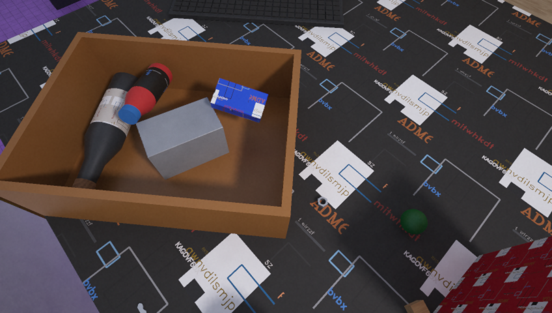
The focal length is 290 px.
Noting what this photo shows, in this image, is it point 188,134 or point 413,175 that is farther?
point 413,175

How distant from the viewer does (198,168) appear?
0.52 m

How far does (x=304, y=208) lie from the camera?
487 mm

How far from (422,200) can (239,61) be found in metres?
0.41

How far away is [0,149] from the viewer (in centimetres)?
157.5

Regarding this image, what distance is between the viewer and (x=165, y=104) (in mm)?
583

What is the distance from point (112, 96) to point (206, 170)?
21.6 cm

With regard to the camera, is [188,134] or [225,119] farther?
[225,119]

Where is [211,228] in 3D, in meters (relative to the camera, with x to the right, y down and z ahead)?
(-0.101, 0.113, 0.447)

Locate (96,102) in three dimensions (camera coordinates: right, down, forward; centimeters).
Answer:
(-35.1, -10.6, 55.8)

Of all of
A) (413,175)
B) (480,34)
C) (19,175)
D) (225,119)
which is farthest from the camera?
(480,34)

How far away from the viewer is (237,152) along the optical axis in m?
0.53

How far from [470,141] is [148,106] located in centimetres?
60.1

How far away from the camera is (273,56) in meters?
0.50

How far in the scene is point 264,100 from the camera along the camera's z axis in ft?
1.54

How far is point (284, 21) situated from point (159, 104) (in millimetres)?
364

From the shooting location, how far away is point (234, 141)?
544 mm

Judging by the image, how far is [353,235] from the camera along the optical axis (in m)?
0.47

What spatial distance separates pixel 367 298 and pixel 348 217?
123 mm

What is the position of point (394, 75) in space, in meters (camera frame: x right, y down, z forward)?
(0.264, -0.180, 0.639)

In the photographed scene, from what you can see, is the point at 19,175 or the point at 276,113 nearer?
the point at 19,175

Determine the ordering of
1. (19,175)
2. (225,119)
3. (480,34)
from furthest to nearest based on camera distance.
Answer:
(480,34) > (225,119) > (19,175)

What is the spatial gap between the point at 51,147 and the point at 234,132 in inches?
11.74
